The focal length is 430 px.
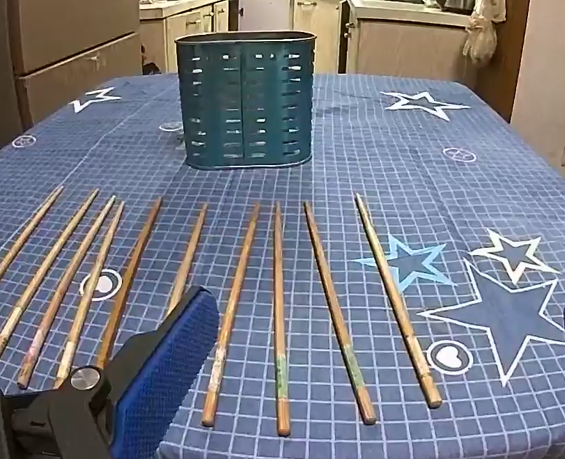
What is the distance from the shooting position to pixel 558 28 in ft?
3.777

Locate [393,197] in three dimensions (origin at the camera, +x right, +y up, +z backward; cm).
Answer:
(10.9, 3.1, -41.2)

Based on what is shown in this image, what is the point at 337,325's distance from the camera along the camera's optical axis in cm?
26.9

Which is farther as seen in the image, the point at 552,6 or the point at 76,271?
the point at 552,6

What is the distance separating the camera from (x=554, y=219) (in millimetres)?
357

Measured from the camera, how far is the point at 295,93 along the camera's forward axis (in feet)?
1.434

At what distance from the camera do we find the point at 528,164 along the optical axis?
458mm

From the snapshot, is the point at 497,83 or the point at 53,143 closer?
the point at 53,143

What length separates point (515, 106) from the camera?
1334mm

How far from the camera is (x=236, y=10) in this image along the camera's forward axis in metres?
2.797

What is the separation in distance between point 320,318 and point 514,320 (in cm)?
13.3

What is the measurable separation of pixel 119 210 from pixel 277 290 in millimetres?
192

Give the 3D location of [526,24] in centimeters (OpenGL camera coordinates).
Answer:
(80.9, 69.1, -116.1)

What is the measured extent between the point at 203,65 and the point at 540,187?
39.1cm

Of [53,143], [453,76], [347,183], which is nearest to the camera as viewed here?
[347,183]

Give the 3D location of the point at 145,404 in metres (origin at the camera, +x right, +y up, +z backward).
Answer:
(-0.029, -0.036, -0.079)

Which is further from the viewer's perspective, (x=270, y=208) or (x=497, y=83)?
(x=497, y=83)

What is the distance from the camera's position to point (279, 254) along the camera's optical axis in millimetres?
335

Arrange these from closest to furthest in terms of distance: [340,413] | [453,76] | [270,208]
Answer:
[340,413] → [270,208] → [453,76]

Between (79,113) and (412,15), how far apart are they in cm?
132.7

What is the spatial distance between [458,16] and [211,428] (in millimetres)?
1694

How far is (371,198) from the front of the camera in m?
0.411

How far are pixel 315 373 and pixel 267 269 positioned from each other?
105 mm
